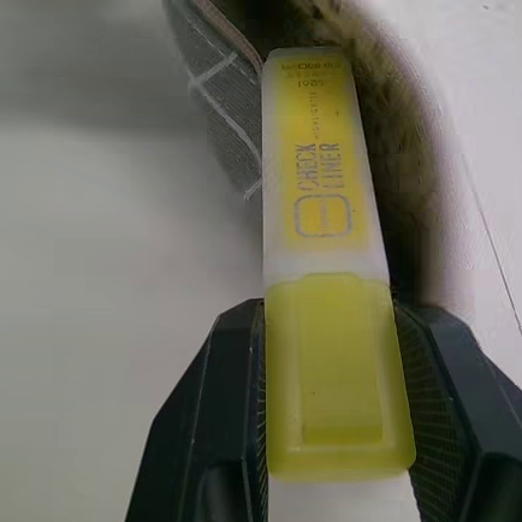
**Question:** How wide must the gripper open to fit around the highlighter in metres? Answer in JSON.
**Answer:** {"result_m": 0.024}

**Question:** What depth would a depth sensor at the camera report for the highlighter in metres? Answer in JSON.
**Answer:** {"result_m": 0.088}

